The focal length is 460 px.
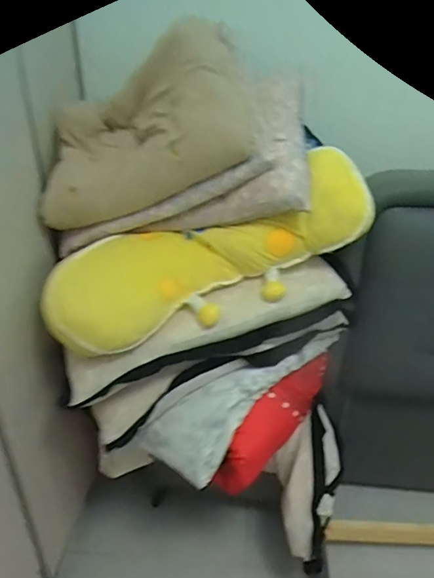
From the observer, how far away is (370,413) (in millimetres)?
1400

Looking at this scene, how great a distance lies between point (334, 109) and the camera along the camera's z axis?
1.651 metres

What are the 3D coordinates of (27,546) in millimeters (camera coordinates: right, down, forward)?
(-295, 399, 718)

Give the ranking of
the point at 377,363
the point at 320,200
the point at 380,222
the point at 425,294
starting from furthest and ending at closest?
the point at 377,363 > the point at 425,294 > the point at 380,222 > the point at 320,200

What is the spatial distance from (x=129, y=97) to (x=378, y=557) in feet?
4.679

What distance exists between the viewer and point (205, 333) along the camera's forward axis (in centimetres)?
98.2

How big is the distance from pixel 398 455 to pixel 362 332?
1.698ft

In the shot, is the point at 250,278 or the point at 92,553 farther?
the point at 92,553

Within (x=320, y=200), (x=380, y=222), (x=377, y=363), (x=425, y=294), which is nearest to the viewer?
(x=320, y=200)

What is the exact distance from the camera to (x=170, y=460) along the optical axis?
39.53 inches

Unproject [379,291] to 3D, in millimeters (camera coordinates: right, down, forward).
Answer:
(407, 7, 1156)

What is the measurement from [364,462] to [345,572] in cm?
31.7

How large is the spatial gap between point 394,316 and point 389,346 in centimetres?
10.0

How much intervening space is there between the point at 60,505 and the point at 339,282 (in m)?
0.901

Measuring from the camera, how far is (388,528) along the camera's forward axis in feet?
4.516

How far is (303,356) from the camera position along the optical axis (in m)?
1.129

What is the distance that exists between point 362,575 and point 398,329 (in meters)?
0.755

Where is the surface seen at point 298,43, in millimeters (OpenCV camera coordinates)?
(264, -795, 1498)

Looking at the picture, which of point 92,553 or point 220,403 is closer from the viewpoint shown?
point 220,403

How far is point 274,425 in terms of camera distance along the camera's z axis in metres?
1.083

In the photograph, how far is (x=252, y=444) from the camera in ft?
3.427

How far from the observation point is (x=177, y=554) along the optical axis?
1466 millimetres

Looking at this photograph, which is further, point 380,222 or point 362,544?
point 362,544
